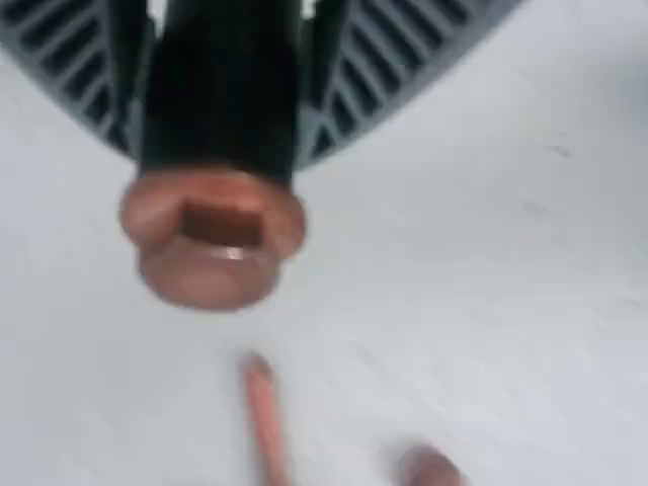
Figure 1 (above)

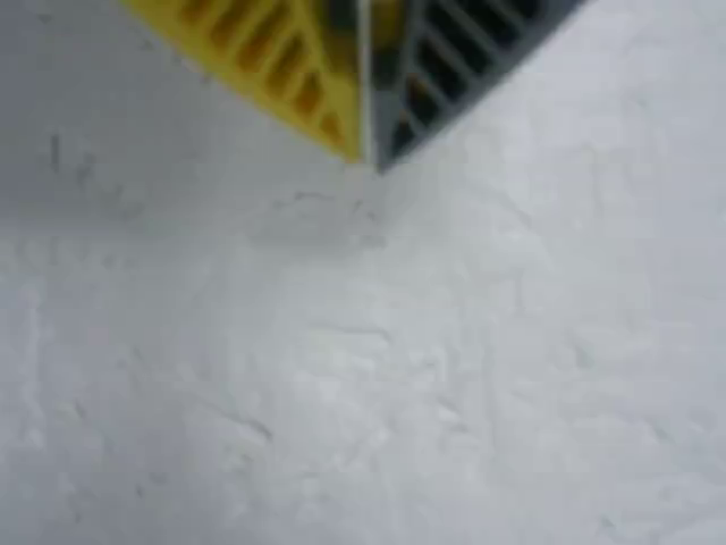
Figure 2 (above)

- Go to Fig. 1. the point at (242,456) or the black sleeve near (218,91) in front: The black sleeve near (218,91)
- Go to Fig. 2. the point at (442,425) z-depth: 14.9cm
